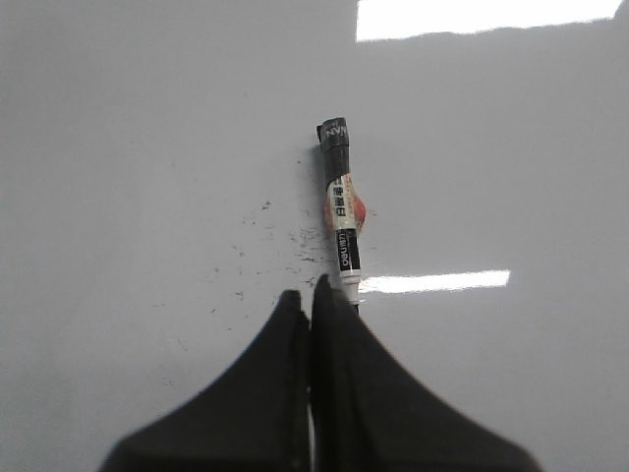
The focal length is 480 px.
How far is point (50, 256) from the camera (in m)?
0.347
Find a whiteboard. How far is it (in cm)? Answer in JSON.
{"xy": [147, 147], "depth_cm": 36.5}
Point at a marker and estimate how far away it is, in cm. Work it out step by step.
Position in the image: (341, 206)
Edges: (325, 217), (366, 212)
Span in pixels = √((366 − 325)² + (217 − 212)²) = 41 px
True span ≈ 2.9 cm
Depth = focal length × true span / span in pixels = 480 × 2.9 / 41 = 34.0 cm
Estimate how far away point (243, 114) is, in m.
0.371
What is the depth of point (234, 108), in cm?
37.2
